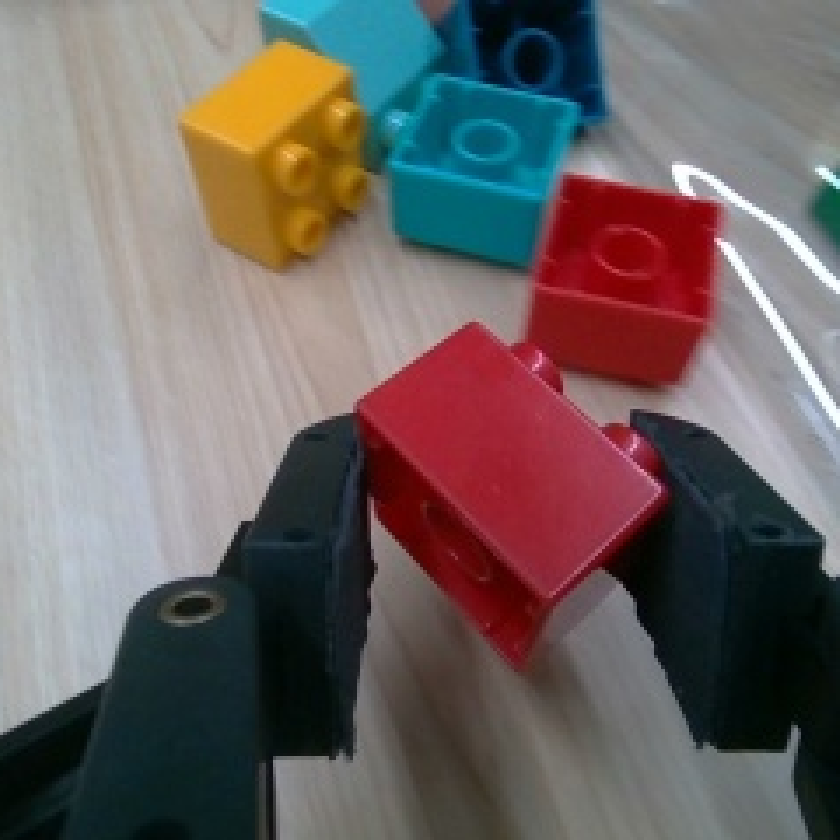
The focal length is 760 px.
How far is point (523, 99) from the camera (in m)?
0.160
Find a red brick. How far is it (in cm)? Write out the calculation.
Position in the image: (509, 481)
Edges: (382, 386), (598, 570)
Span in the image = sqrt((598 - 382)^2 + (570 - 386)^2) = 284 px
Real span: about 3.2 cm
Depth = focal length * real span / span in the image = 760 * 3.2 / 284 = 8.6 cm
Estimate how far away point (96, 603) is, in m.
0.126
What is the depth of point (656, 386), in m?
0.150
